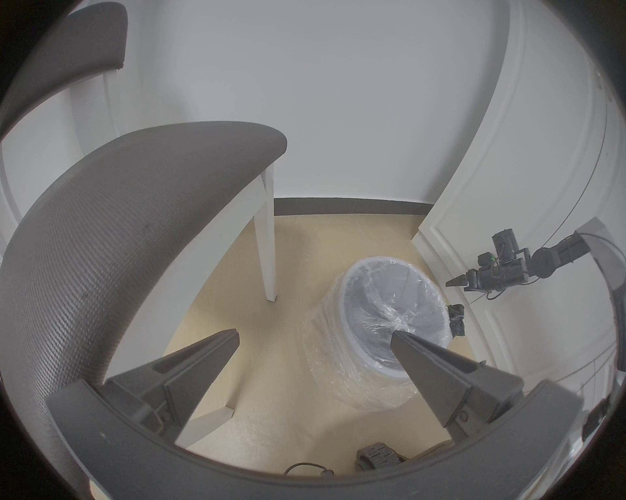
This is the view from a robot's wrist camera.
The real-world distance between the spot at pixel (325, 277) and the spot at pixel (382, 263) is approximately 10.4 inches.
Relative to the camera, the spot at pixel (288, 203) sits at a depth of 27.4 inches.
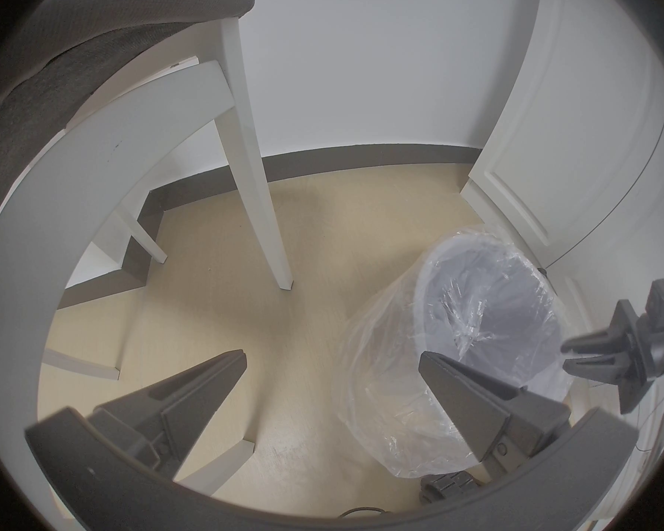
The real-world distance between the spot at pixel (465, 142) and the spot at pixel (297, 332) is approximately 39.3 inches.
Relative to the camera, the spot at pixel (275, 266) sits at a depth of 12.9 inches.
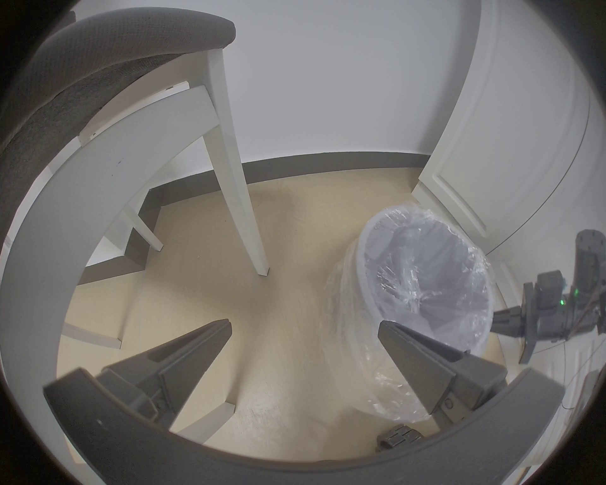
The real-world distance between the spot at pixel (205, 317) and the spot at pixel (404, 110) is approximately 39.3 inches.
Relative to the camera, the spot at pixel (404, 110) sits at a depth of 19.3 inches.
